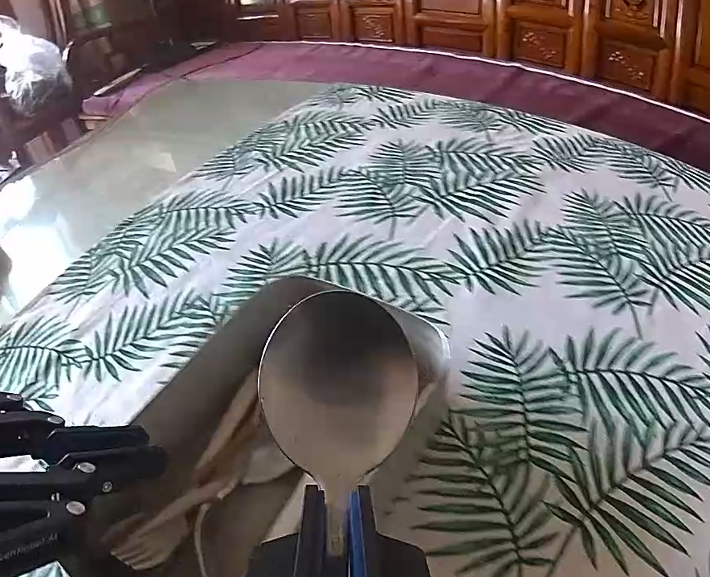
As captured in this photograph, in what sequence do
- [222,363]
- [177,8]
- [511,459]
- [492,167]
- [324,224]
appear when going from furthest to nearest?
1. [177,8]
2. [492,167]
3. [324,224]
4. [222,363]
5. [511,459]

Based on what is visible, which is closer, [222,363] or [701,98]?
[222,363]

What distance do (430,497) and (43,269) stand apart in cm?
45.5

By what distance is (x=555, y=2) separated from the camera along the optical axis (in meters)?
0.986

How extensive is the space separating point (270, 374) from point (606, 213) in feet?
1.264

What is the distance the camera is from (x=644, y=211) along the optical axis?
408 mm

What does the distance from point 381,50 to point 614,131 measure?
0.694 meters

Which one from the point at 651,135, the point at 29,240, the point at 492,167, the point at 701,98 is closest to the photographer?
the point at 492,167

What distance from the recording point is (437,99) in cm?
62.8

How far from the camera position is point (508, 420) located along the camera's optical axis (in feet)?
0.872

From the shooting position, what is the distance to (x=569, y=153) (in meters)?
0.493

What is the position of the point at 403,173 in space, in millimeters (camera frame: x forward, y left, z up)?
(481, -48, 114)

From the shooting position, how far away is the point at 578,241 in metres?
0.379

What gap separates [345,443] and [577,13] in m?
1.226

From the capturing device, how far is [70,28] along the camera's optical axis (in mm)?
1439

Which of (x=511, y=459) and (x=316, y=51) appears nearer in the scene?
(x=511, y=459)

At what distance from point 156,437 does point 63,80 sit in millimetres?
1755

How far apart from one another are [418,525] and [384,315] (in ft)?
0.474

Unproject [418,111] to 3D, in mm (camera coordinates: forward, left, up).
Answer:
(600, -80, 227)

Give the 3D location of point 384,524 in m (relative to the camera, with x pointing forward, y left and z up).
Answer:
(0.229, -0.016, -0.118)

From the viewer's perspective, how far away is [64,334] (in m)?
0.370

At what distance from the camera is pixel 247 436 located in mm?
273

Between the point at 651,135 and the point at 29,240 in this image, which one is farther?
the point at 651,135
